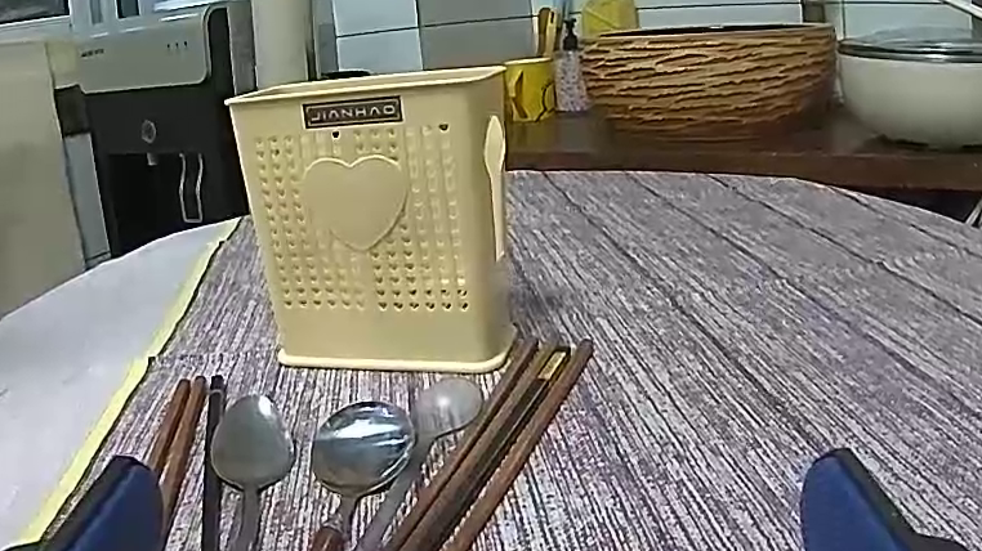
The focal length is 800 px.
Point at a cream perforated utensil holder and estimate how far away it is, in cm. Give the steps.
Position in the image: (375, 219)
Endpoints: (258, 236), (504, 218)
Apparent span = √((504 − 258)² + (236 − 218)²) = 247 px
Physical span ≈ 13.4 cm
Depth = focal length × physical span ÷ apparent span = 800 × 13.4 ÷ 247 = 43.4 cm
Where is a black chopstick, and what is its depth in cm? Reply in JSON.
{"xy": [210, 534], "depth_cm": 28.5}
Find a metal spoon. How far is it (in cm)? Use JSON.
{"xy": [249, 444], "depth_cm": 32.9}
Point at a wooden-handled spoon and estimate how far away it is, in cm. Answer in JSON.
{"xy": [362, 444], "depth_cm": 31.7}
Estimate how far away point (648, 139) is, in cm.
105.1
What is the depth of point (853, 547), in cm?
9.0
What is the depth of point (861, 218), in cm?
61.1
